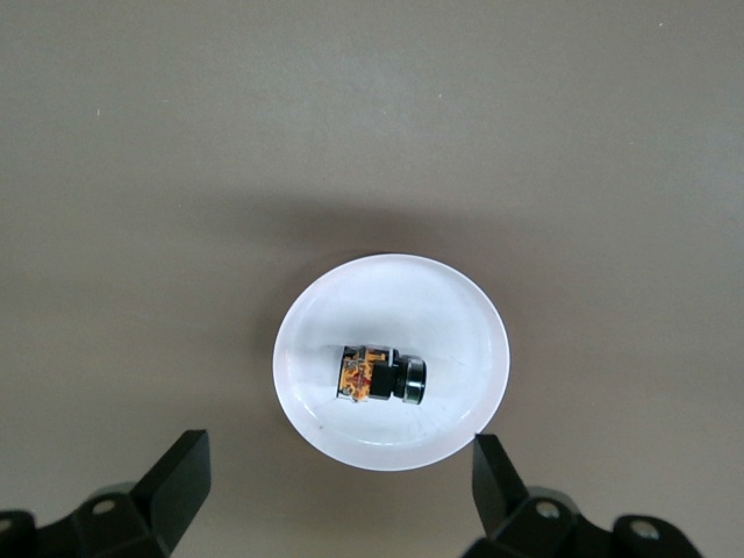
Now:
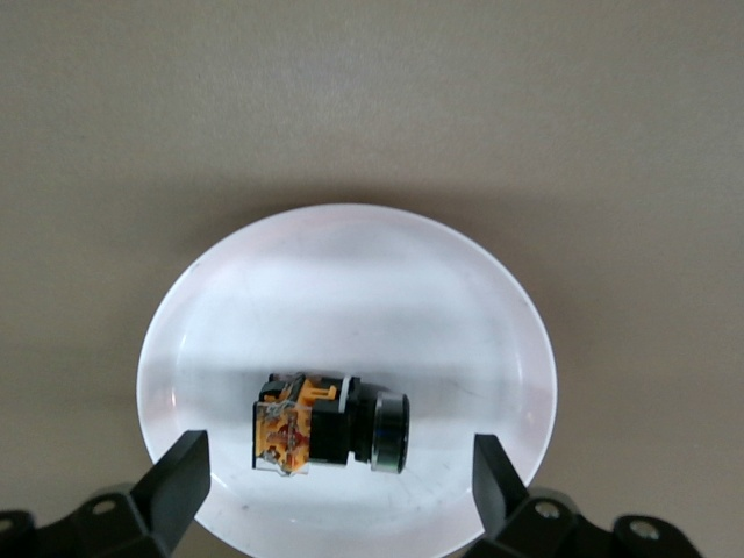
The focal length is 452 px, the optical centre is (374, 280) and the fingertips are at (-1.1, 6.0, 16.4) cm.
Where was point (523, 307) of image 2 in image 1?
[493, 314]
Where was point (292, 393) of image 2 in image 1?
[360, 355]
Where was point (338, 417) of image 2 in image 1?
[387, 369]
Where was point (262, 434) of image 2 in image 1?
[344, 377]
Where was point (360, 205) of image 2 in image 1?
[408, 255]
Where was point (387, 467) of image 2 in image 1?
[412, 401]
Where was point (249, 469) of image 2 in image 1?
[333, 398]
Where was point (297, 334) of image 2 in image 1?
[363, 322]
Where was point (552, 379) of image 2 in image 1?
[507, 359]
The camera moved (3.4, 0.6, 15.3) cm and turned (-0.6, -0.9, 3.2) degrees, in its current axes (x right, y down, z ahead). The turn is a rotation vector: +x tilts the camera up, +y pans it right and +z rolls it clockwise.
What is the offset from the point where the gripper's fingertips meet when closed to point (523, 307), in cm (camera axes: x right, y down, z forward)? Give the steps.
Same point in image 1: (493, 314)
Lens distortion: small
Corrected for the turn = (493, 314) rotated by (0.6, 0.9, -3.2) degrees = (502, 302)
Shift in x = 502 − 523 = -21 px
Pixels from centre = 502 − 374 = 128 px
Depth = (focal length × move right − pixels from centre × move ahead) / shift = (452 × 3.4 − 128 × 15.3) / (-21) = (1536.8 − 1958.4) / (-21) = -421.6 / (-21) = 20.1 cm
Right of the camera = (x − centre x) × depth / focal length = (523 − 374) × 20.1 / 452 = 6.6 cm
Down from the camera = (y − centre y) × depth / focal length = (307 − 280) × 20.1 / 452 = 1.2 cm
From the fingertips = (right, down, depth) − fingertips = (6.6, 1.2, 20.1) − (-1.1, 6.0, 16.4) = (7.7, -4.8, 3.7) cm
Between the fingers? no
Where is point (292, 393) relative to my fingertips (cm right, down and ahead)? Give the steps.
Same point in image 1: (360, 355)
Lens distortion: small
Corrected for the turn = (360, 355) rotated by (0.6, 0.9, -3.2) degrees = (371, 351)
Shift in x = 371 − 292 = 79 px
Pixels from centre = 371 − 374 = -3 px
Depth = (focal length × move right − pixels from centre × move ahead) / shift = (452 × 3.4 − (-3) × 15.3) / 79 = (1536.8 − (-45.9)) / 79 = 1582.7 / 79 = 20.0 cm
Right of the camera = (x − centre x) × depth / focal length = (292 − 374) × 20.0 / 452 = -3.6 cm
Down from the camera = (y − centre y) × depth / focal length = (393 − 280) × 20.0 / 452 = 5.0 cm
From the fingertips = (right, down, depth) − fingertips = (-3.6, 5.0, 20.0) − (-1.1, 6.0, 16.4) = (-2.5, -1.0, 3.6) cm
Between the fingers? no
